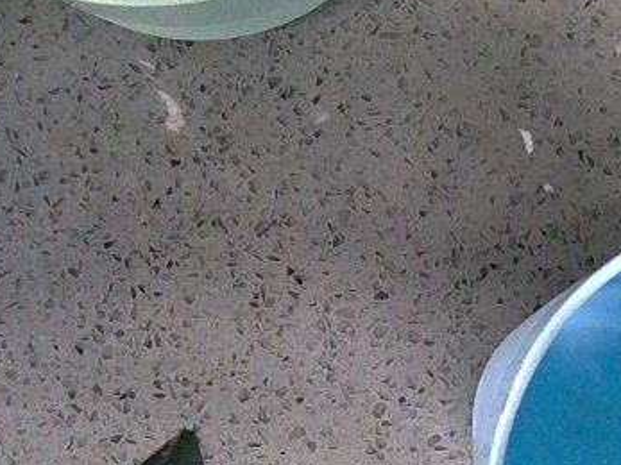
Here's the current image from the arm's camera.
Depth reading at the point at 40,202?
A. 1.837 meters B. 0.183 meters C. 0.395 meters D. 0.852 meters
B.
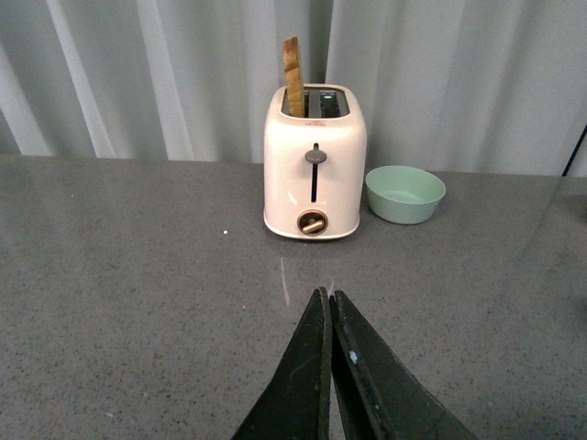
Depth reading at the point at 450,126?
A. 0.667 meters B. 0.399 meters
A.
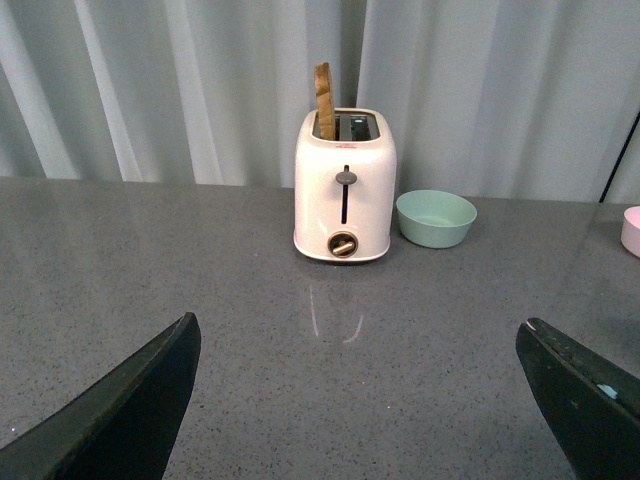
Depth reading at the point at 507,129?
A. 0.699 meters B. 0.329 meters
A.
